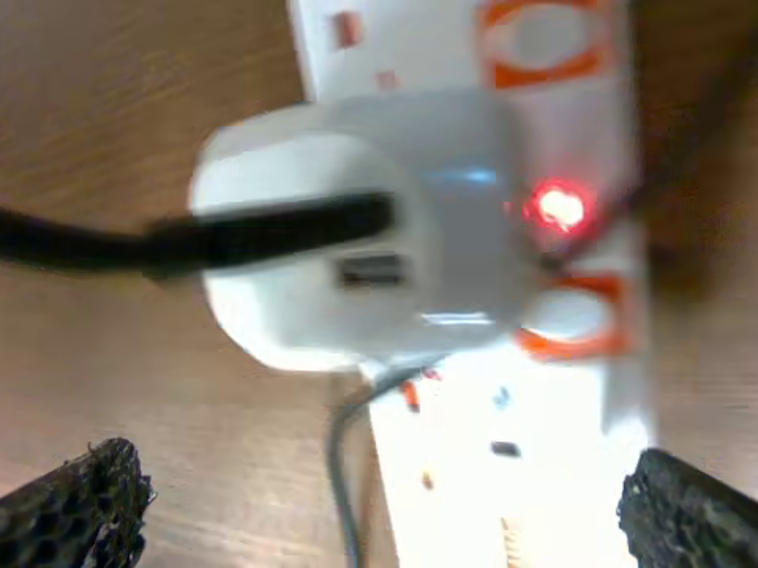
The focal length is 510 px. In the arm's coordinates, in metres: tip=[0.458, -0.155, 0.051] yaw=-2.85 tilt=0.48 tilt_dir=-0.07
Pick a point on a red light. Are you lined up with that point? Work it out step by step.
Red light: at (561, 205)
Where the gripper would land: (447, 399)
Error right in the picture ~ 0.023 m
Error up in the picture ~ 0.048 m
Picture right, in the arm's axes = (cos(yaw), sin(yaw)) = (cos(-2.85), sin(-2.85)) = (-0.958, -0.287)
Picture up, in the arm's axes = (-sin(yaw), cos(yaw)) = (0.287, -0.958)
Move = error right * picture right + error up * picture up = 0.023 * (-0.958, -0.287) + 0.048 * (0.287, -0.958) = (-0.008, -0.053) m
Goal = tip + move = (0.458, -0.155) + (-0.008, -0.053) = (0.450, -0.208) m
Distance to move = sqrt((-0.008)**2 + (-0.053)**2) = 0.054 m
Lined up (within 0.02 m)? 0.054 >= 0.02, so no
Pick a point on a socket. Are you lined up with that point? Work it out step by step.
Socket: at (507, 450)
Where the gripper would land: (447, 399)
Error right in the picture ~ 0.015 m
Error up in the picture ~ -0.009 m
Picture right, in the arm's axes = (cos(yaw), sin(yaw)) = (cos(-2.85), sin(-2.85)) = (-0.958, -0.287)
Picture up, in the arm's axes = (-sin(yaw), cos(yaw)) = (0.287, -0.958)
Move = error right * picture right + error up * picture up = 0.015 * (-0.958, -0.287) + (-0.009) * (0.287, -0.958) = (-0.017, 0.004) m
Goal = tip + move = (0.458, -0.155) + (-0.017, 0.004) = (0.441, -0.151) m
Distance to move = sqrt((-0.017)**2 + 0.004**2) = 0.017 m
Lined up (within 0.02 m)? 0.017 < 0.02, so yes
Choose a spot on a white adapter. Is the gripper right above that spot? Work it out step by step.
White adapter: at (338, 313)
Where the gripper would land: (447, 399)
Error right in the picture ~ -0.008 m
Error up in the picture ~ 0.030 m
Picture right, in the arm's axes = (cos(yaw), sin(yaw)) = (cos(-2.85), sin(-2.85)) = (-0.958, -0.287)
Picture up, in the arm's axes = (-sin(yaw), cos(yaw)) = (0.287, -0.958)
Move = error right * picture right + error up * picture up = -0.008 * (-0.958, -0.287) + 0.030 * (0.287, -0.958) = (0.016, -0.026) m
Goal = tip + move = (0.458, -0.155) + (0.016, -0.026) = (0.474, -0.181) m
Distance to move = sqrt(0.016**2 + (-0.026)**2) = 0.031 m
Lined up (within 0.02 m)? 0.031 >= 0.02, so no
